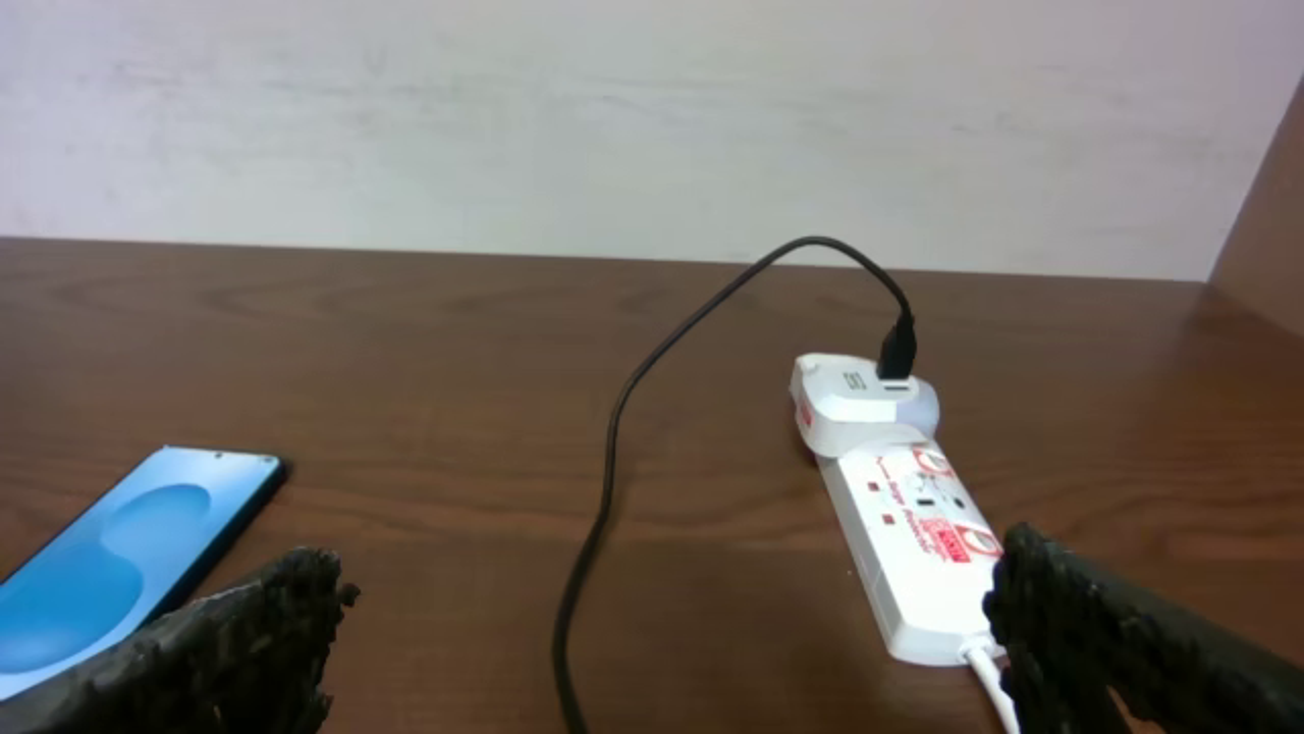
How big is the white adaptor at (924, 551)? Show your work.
Real size ≈ 16.0 cm
Opposite edges: (847, 357), (970, 664)
Apparent size = √((970 - 847)² + (664 - 357)²) = 331 px
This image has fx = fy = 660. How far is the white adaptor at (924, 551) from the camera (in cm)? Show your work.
Distance = focal length × real size / apparent size = 660 × 16.0 / 331 = 31.9 cm
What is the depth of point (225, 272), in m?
0.580
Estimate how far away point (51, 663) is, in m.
0.251
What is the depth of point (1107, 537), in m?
0.338
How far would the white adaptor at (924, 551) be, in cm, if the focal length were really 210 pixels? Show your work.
Distance = focal length × real size / apparent size = 210 × 16.0 / 331 = 10.2 cm
